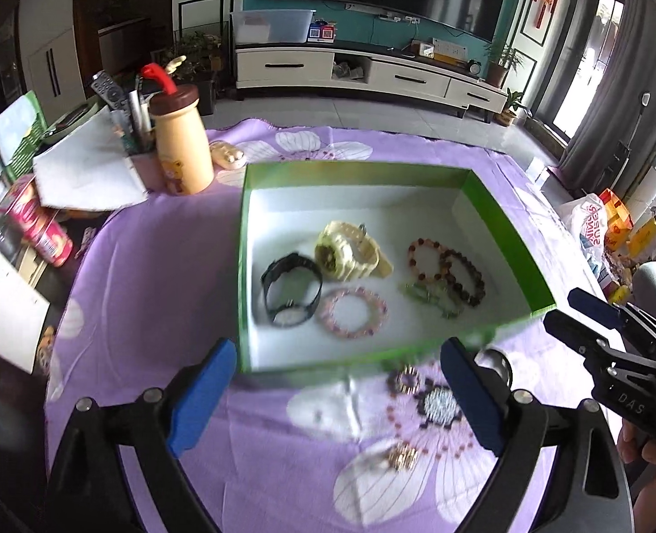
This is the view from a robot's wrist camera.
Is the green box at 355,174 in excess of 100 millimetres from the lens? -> yep
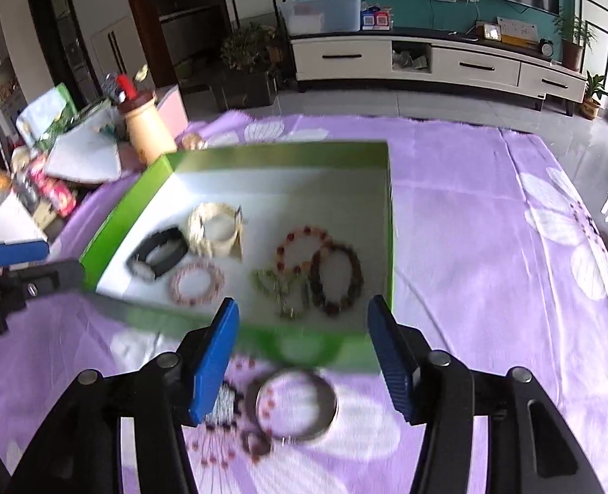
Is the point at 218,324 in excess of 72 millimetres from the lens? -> yep
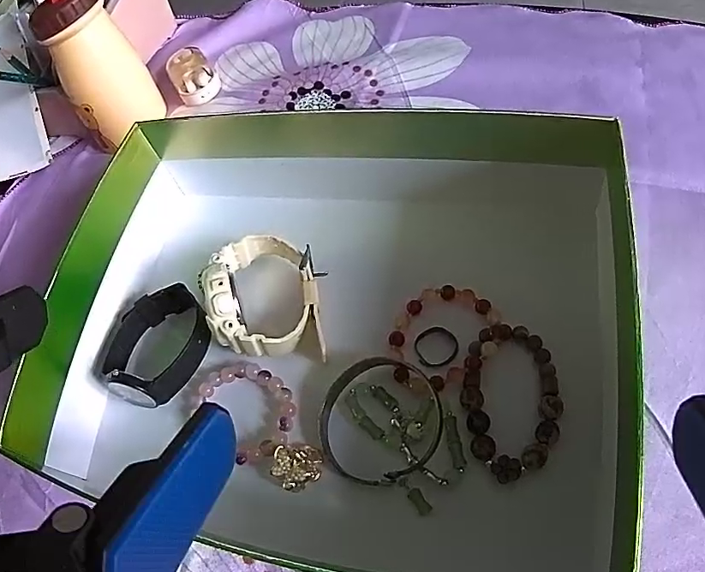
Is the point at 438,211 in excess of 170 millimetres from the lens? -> yep
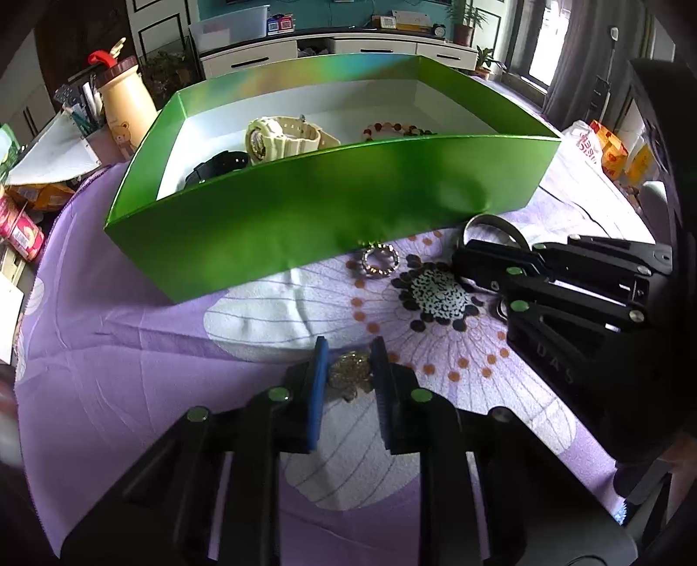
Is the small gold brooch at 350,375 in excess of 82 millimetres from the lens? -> yep
